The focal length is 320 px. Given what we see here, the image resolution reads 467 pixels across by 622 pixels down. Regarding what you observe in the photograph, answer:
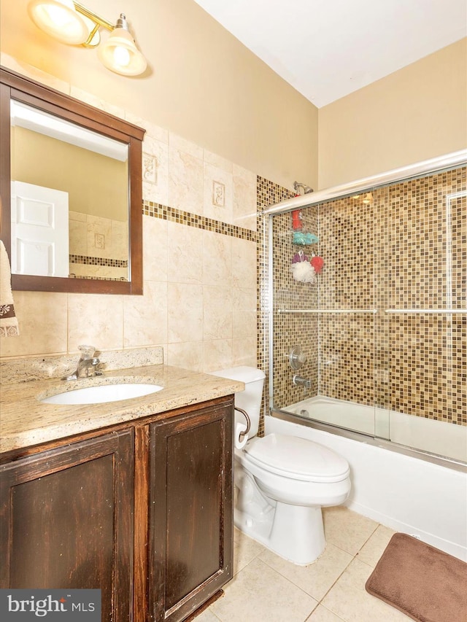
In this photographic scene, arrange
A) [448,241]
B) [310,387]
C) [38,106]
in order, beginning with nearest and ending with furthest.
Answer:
1. [38,106]
2. [448,241]
3. [310,387]

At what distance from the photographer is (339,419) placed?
213cm

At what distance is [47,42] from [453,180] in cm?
206

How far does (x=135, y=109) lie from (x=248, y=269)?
1.06 metres

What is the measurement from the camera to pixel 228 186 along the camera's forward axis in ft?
6.52

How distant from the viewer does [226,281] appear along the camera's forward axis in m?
1.96

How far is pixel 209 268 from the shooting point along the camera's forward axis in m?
1.85

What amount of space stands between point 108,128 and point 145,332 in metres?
0.93

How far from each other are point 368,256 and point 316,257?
39cm

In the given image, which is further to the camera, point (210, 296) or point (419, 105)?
point (419, 105)

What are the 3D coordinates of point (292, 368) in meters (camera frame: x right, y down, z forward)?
(0.44, 0.43, 2.40)

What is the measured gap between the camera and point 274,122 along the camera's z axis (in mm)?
2328

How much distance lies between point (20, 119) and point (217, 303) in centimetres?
119

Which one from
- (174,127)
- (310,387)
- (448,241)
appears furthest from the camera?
(310,387)

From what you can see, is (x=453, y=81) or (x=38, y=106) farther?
(x=453, y=81)

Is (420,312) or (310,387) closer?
(420,312)

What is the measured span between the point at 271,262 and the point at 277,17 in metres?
1.44

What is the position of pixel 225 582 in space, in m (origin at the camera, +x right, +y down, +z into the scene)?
(-0.03, 1.02, 1.22)

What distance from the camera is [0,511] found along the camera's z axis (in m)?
0.70

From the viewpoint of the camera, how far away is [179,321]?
170cm

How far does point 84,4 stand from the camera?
1354 millimetres

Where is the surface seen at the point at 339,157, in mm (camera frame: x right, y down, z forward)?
(874, -1261, 2660)

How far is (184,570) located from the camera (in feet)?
3.53
